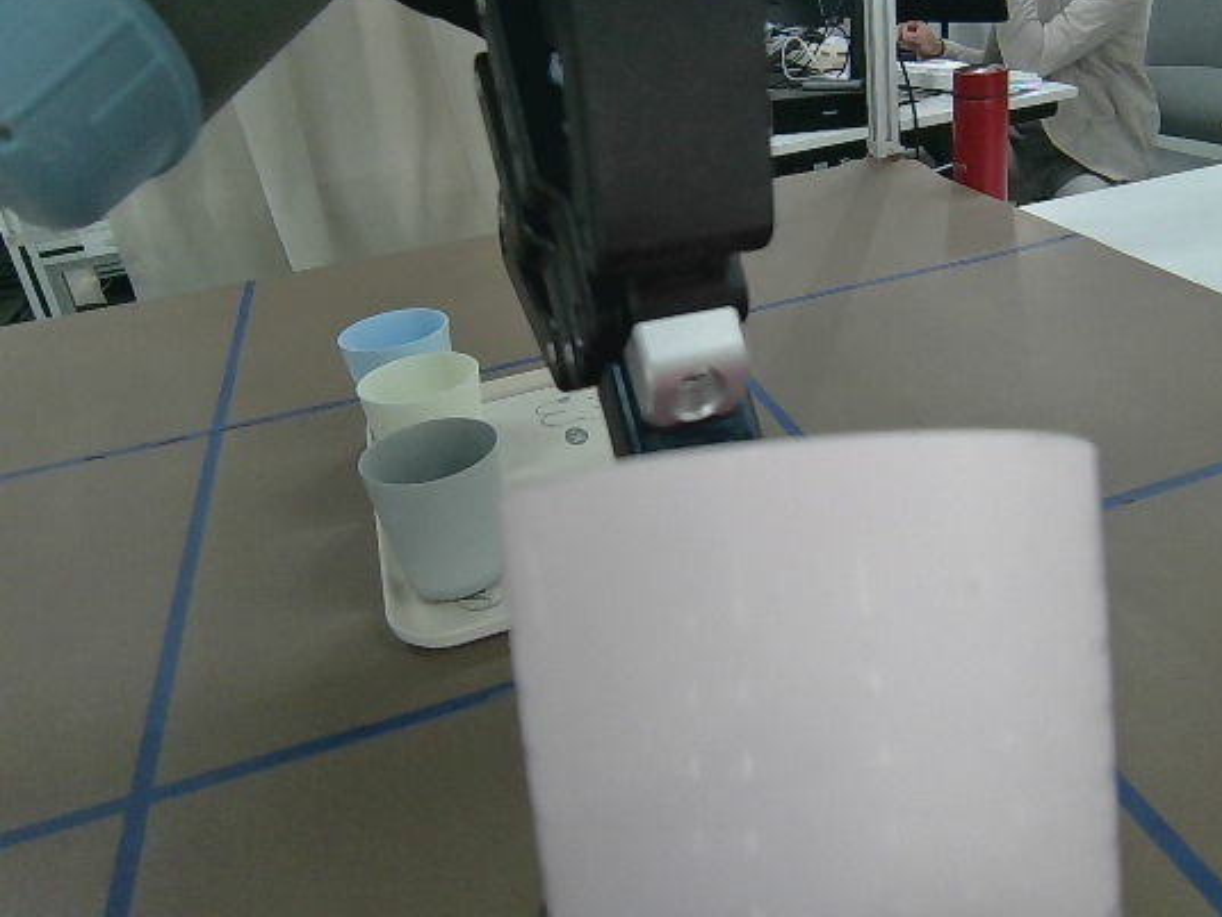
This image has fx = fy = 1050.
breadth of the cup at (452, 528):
6.6 centimeters
